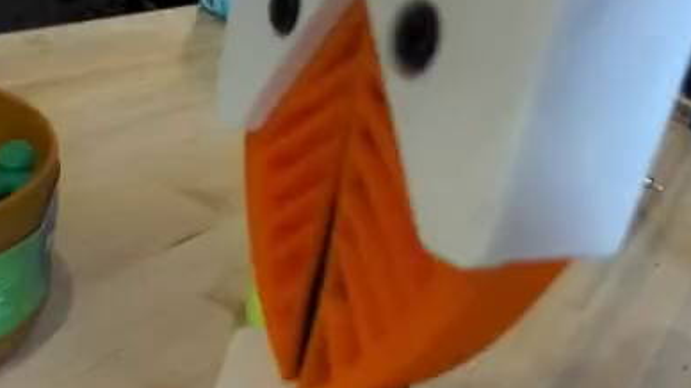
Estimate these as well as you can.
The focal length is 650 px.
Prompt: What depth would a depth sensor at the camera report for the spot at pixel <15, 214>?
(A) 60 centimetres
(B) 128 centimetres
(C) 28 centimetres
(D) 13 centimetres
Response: (C) 28 centimetres

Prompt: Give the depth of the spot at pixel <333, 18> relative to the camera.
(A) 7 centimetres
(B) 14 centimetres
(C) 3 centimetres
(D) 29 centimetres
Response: (B) 14 centimetres

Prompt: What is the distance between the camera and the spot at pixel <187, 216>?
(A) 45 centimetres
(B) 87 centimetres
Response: (A) 45 centimetres

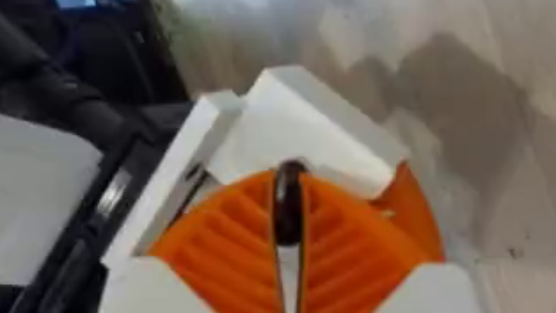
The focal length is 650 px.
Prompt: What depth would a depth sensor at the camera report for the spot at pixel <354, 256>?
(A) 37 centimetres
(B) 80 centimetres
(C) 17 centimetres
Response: (C) 17 centimetres

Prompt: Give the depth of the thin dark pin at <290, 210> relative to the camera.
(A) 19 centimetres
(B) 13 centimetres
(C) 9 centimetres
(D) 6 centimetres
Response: (A) 19 centimetres

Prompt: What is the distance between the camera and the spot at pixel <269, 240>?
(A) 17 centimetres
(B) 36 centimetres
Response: (A) 17 centimetres

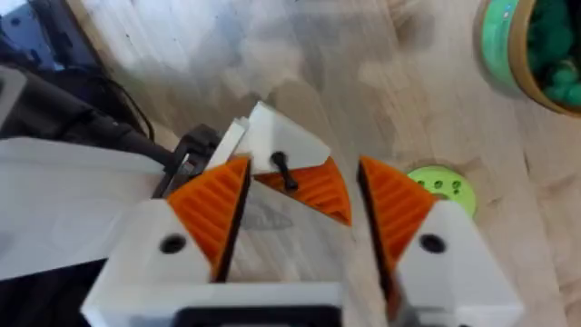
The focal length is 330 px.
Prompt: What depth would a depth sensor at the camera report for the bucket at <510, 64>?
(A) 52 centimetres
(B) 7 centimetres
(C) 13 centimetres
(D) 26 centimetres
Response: (D) 26 centimetres

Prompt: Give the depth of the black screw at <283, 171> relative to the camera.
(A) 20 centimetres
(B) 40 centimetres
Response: (A) 20 centimetres

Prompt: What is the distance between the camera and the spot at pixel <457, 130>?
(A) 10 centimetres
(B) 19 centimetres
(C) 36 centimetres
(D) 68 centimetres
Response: (C) 36 centimetres

